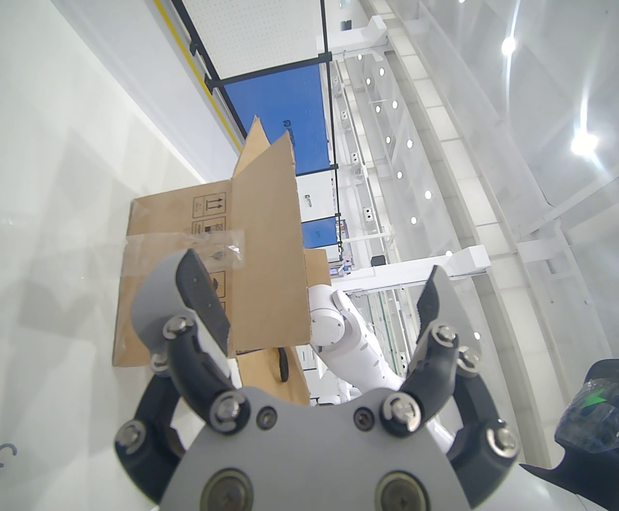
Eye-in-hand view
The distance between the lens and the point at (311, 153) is 294.0 centimeters.
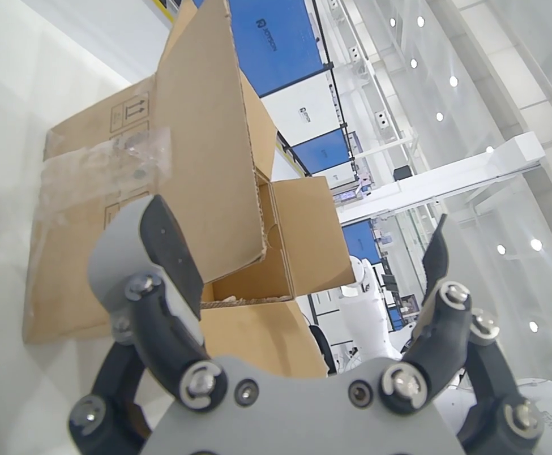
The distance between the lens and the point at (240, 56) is 254.2 centimeters.
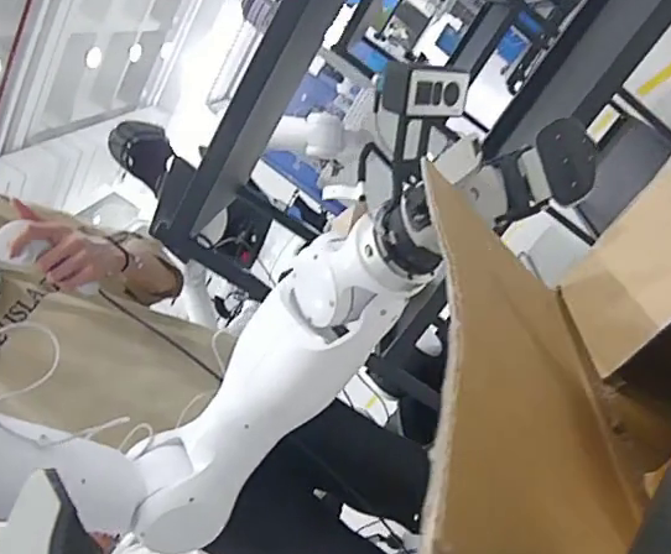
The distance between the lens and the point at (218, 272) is 82.4 centimeters.
